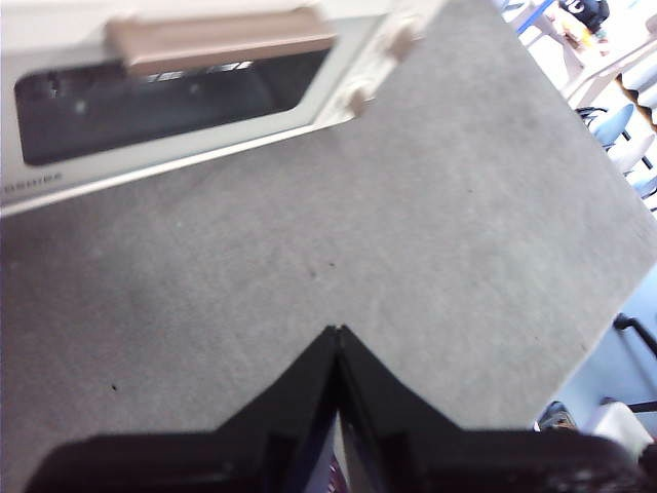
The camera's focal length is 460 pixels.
In this image, which is closer: the spot at (175, 186) or the spot at (382, 166)? Tell me briefly.
=> The spot at (175, 186).
Depth estimate for the spot at (602, 251), please. Tell me briefly.
=> It's roughly 0.684 metres from the lens.
what depth is the spot at (191, 343) at
Tell me briefly.
=> Maybe 0.373 metres.
distance the spot at (486, 106) and the spot at (24, 36)
Tell me briefly.
=> Best guess: 0.622 metres.
Compute the depth of the spot at (486, 106) in camera coordinates. Tell me briefly.
=> The camera is 0.702 metres from the spot at (486, 106).
Using depth, how far is the spot at (191, 343) from the spot at (80, 259)? Tell me briefly.
=> That's roughly 0.107 metres.
farther from camera: the spot at (80, 259) or the spot at (24, 36)? Tell me briefly.
=> The spot at (80, 259) is further.
